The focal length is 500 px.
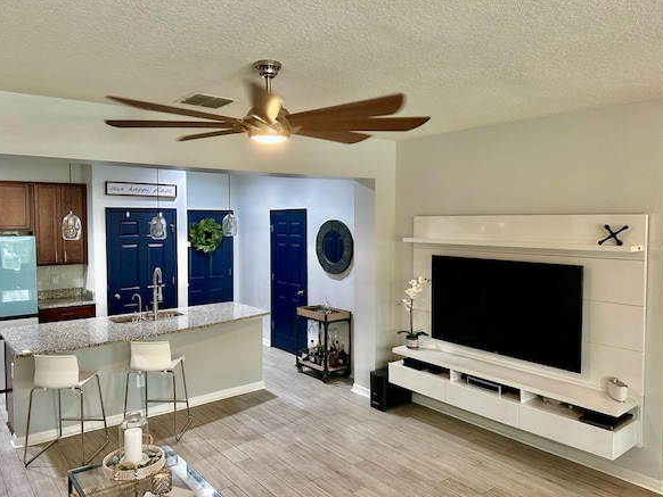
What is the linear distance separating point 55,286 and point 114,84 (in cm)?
415

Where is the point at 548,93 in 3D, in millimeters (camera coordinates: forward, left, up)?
(3198, -1394, 996)

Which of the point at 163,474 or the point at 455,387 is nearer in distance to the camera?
the point at 163,474

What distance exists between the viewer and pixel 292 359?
6.64 metres

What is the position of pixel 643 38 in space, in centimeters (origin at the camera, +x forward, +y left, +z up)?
(224, -140, 95)

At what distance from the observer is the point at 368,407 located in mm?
4958

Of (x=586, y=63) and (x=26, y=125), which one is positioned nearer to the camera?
(x=586, y=63)

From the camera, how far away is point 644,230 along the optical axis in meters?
3.37

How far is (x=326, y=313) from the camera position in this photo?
5.86 meters

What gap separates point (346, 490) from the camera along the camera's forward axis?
344 cm

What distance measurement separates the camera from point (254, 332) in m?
5.47

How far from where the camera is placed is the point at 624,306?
11.4ft

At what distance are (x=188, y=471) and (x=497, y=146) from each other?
3.39 m

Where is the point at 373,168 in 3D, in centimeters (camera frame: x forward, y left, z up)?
(499, -42, 80)

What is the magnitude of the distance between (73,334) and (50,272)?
2.19 metres

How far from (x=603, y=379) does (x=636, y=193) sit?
4.38ft

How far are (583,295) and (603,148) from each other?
107cm

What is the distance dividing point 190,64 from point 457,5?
137 cm

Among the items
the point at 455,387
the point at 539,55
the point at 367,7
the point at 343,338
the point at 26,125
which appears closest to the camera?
the point at 367,7

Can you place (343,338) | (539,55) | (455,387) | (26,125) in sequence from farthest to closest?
(343,338)
(455,387)
(26,125)
(539,55)

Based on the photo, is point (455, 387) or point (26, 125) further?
point (455, 387)

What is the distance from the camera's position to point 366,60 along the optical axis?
2507mm

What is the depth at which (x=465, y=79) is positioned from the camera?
9.38ft
